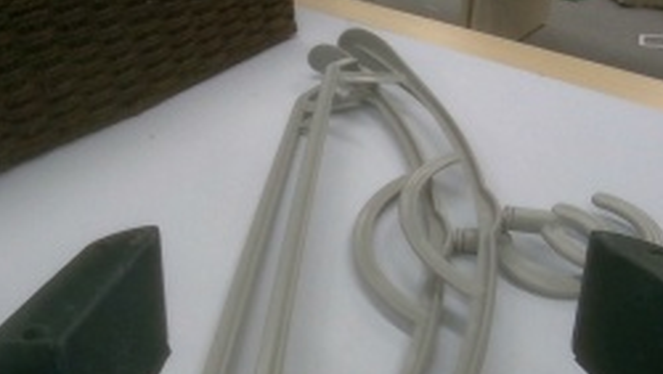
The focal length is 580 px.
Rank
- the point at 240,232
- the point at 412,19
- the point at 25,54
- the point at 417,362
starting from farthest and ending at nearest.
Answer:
1. the point at 412,19
2. the point at 25,54
3. the point at 240,232
4. the point at 417,362

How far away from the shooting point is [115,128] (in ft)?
1.367

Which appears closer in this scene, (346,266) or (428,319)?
(428,319)

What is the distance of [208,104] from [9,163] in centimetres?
14.3

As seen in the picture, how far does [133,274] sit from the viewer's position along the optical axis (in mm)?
85

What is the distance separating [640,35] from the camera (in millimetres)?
2083

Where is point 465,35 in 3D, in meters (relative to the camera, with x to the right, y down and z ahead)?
(0.130, -0.147, 0.574)

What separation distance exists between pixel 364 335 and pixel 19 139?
10.44 inches

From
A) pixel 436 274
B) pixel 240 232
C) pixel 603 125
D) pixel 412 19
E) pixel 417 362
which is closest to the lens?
pixel 417 362

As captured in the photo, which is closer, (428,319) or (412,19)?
(428,319)

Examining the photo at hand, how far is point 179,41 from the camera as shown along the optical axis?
0.442 m

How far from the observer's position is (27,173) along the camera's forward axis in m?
0.371

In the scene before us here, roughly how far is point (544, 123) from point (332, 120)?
146 millimetres

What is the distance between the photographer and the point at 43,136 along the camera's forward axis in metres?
0.384

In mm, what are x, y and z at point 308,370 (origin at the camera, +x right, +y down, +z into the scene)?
(-10, 79, 246)

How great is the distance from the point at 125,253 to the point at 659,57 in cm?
221.7

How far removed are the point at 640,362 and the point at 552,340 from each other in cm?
18.5

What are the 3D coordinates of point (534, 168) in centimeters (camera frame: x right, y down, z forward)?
(12.5, -1.1, 36.1)

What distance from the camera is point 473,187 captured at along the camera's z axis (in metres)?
0.323

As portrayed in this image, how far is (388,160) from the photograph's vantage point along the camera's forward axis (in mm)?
373

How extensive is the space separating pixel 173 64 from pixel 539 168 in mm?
275

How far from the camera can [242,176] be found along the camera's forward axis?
36.4 cm

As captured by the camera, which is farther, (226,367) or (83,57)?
(83,57)
